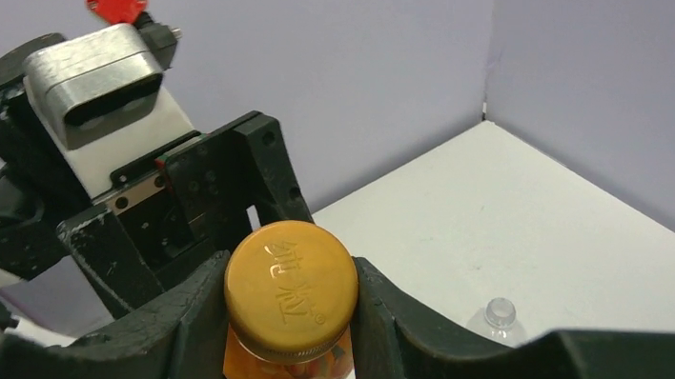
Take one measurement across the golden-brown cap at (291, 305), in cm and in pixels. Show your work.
True span ~ 4.1 cm
Edges: (291, 221), (291, 362)
Span in the image = 362 - 221 = 141 px
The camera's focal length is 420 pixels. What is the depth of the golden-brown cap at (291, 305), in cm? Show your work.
Depth = focal length * true span / span in the image = 420 * 4.1 / 141 = 12.2 cm
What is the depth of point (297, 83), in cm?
67.6
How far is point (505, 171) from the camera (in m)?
0.819
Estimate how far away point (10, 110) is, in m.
0.207
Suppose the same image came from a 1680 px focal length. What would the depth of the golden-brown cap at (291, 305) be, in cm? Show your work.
Depth = focal length * true span / span in the image = 1680 * 4.1 / 141 = 48.9 cm
